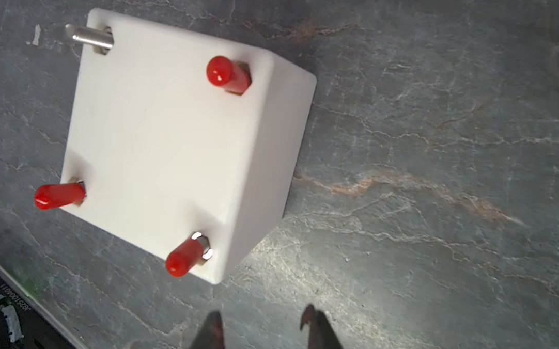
1. Which is closer to the camera if you compare the spot at pixel (x=230, y=260) and the spot at pixel (x=370, y=292)? Tell me briefly.
Pretty sure it's the spot at pixel (x=230, y=260).
2. What's the distance from my viewpoint to the spot at pixel (x=544, y=151)? Tell me briefly.
It's 22.2 cm away.
3. What's the distance from my viewpoint to the spot at pixel (x=213, y=225)? Tell me briefly.
Estimated at 17.0 cm.
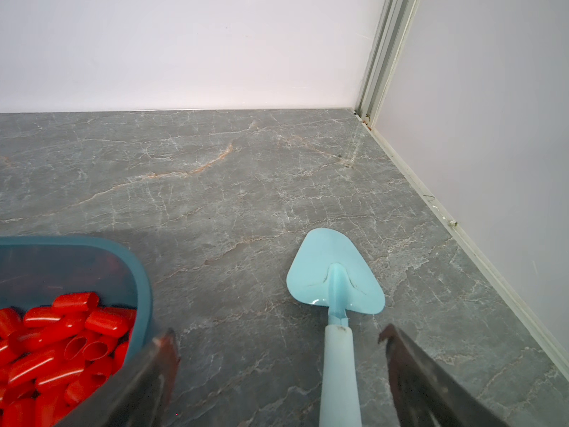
4. Which is closer to the camera if you compare the spot at pixel (x=305, y=96) and the spot at pixel (x=320, y=285)? Tell me briefly.
Pretty sure it's the spot at pixel (x=320, y=285).
5. What's the distance from my viewpoint to the spot at pixel (x=494, y=261)? Tell me briefly.
It's 24.1 cm away.
6. What's the distance from my viewpoint to the spot at pixel (x=170, y=383)? Tell me briefly.
Estimated at 8.9 cm.
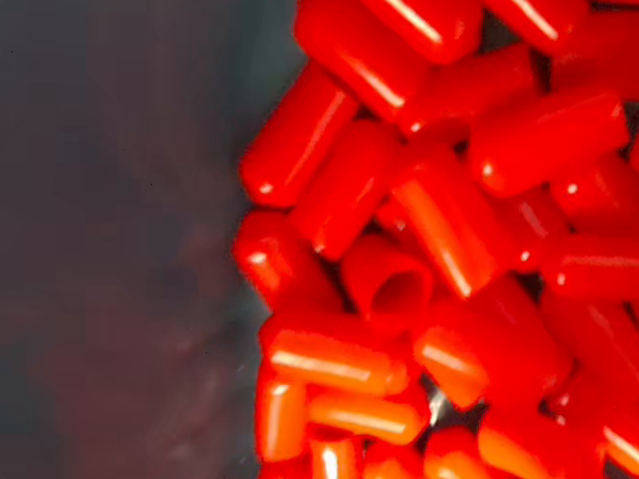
7. Which is closer to the camera if you compare the spot at pixel (x=495, y=264) and the spot at pixel (x=0, y=155)? Tell me briefly.
Pretty sure it's the spot at pixel (x=0, y=155).
8. What's the distance from my viewpoint to the spot at pixel (x=122, y=253)? Tell me briefly.
It's 9.5 cm away.
9. What's the distance from my viewpoint to the spot at pixel (x=426, y=263)? Tell me briefly.
Estimated at 10.3 cm.
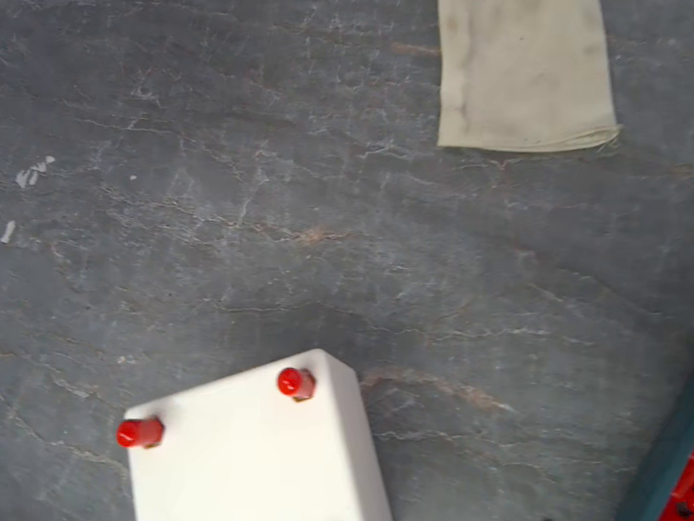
10. Which is closer to the camera if you compare the spot at pixel (x=201, y=511) and the spot at pixel (x=591, y=278)? Tell me briefly.
Pretty sure it's the spot at pixel (x=201, y=511).
11. What's the distance from my viewpoint to the spot at pixel (x=448, y=270)? Tell me briefly.
It's 34.8 cm away.
12. What's the distance from my viewpoint to the spot at pixel (x=544, y=145)? Tell me briefly.
Estimated at 36.0 cm.
